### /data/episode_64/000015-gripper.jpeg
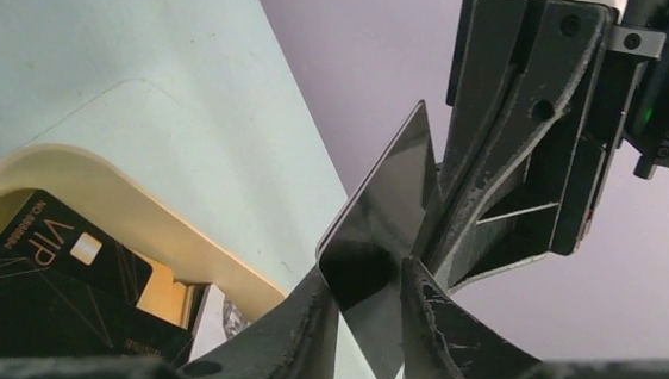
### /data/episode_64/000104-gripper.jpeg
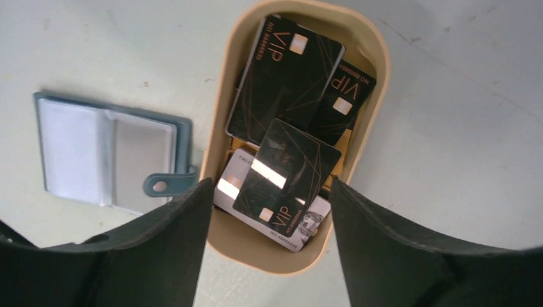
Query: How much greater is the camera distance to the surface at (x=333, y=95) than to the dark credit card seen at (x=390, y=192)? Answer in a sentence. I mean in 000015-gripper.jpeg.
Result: Subtracting the depth of the dark credit card seen at (x=390, y=192) from that of the surface at (x=333, y=95) gives 18.6 in.
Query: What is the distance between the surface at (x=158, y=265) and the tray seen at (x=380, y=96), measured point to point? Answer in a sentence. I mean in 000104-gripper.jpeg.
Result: The surface at (x=158, y=265) and the tray seen at (x=380, y=96) sit about 5.6 in from each other.
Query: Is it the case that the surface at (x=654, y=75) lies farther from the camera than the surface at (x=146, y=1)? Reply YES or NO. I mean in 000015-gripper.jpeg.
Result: NO.
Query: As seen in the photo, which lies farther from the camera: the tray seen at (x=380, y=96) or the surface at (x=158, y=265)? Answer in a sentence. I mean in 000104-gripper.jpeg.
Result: Looking at the tray seen at (x=380, y=96) and the surface at (x=158, y=265), the one further back is the tray seen at (x=380, y=96).
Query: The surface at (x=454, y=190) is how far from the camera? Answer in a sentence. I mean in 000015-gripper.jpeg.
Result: From the lens, the surface at (x=454, y=190) is about 7.0 in away.
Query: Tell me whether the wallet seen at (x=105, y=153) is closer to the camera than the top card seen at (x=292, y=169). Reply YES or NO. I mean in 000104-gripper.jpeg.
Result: NO.
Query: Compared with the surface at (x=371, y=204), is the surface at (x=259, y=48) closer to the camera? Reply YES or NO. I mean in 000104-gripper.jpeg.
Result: NO.
